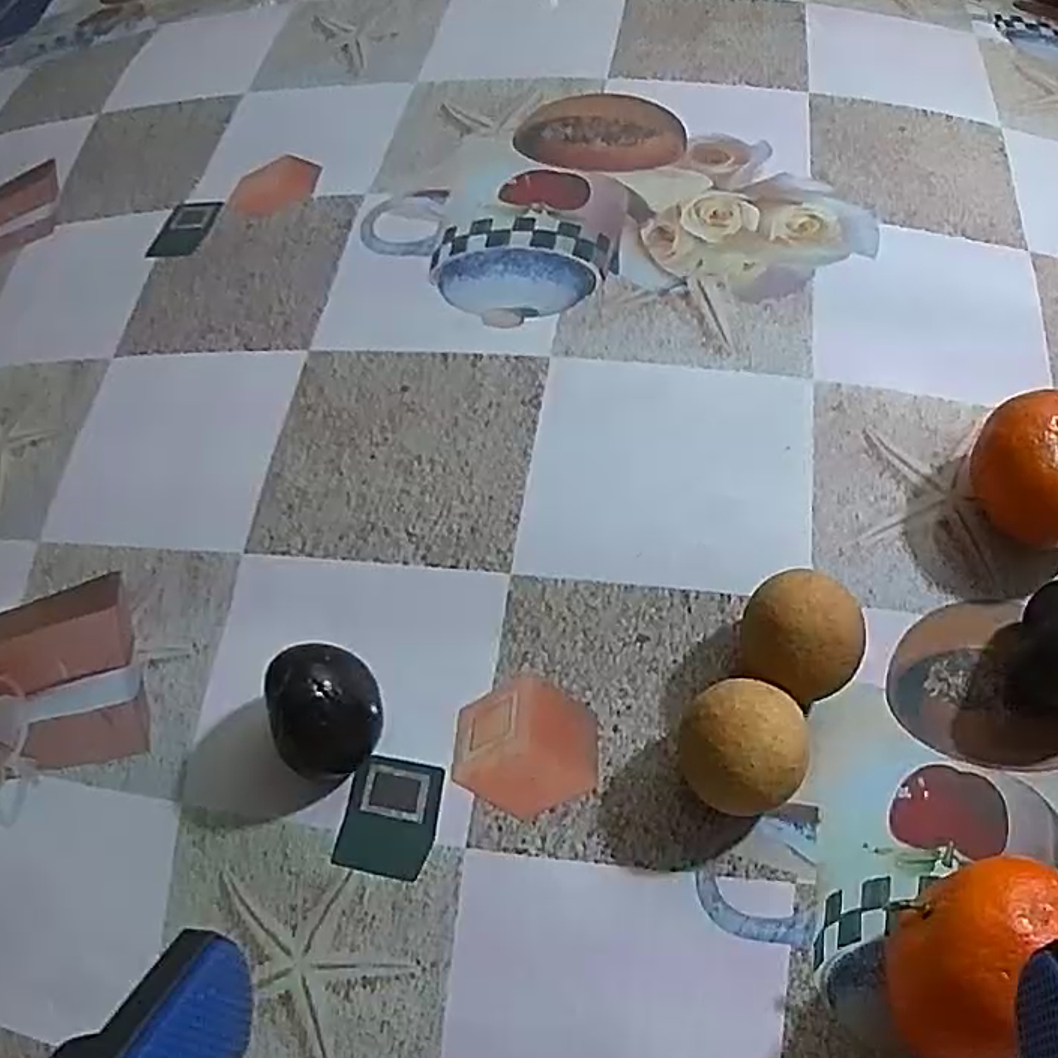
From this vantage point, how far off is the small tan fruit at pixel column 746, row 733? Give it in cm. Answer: 17 centimetres
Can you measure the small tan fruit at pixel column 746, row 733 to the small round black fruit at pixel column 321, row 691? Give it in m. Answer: 0.08 metres
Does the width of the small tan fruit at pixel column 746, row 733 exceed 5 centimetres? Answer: No
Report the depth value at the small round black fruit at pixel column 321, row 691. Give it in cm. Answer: 17 centimetres
